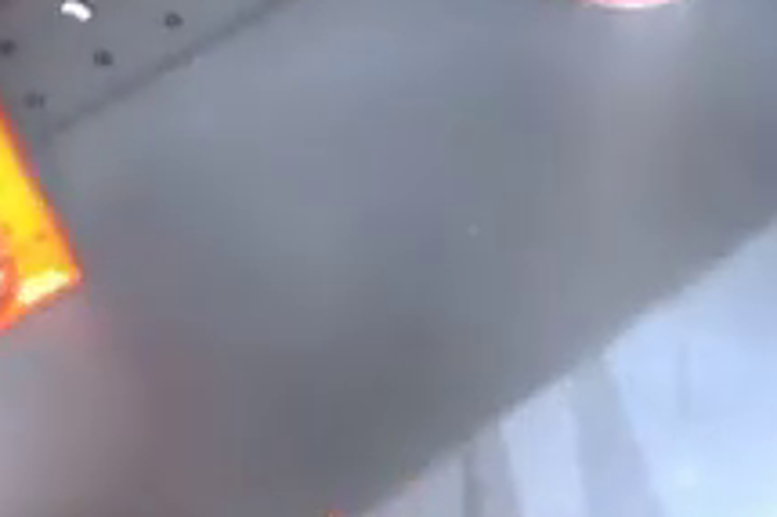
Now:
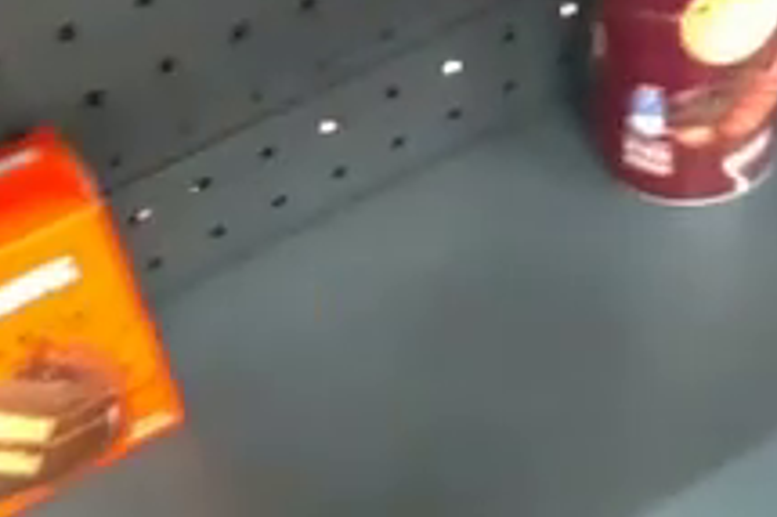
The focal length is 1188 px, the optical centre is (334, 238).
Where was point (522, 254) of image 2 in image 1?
[448, 70]
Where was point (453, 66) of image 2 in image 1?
out of view
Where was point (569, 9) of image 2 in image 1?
out of view
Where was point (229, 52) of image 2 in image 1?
out of view
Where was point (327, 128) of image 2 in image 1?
out of view
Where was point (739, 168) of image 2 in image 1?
out of view
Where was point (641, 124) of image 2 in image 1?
out of view
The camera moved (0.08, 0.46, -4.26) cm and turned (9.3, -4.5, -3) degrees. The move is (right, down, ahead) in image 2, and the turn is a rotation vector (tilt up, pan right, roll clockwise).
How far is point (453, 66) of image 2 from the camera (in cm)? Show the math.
In image 1: out of view, so can't triangulate
Estimated depth ≈ 41.1 cm
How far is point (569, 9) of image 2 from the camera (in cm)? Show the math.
In image 1: out of view, so can't triangulate
Estimated depth ≈ 42.5 cm
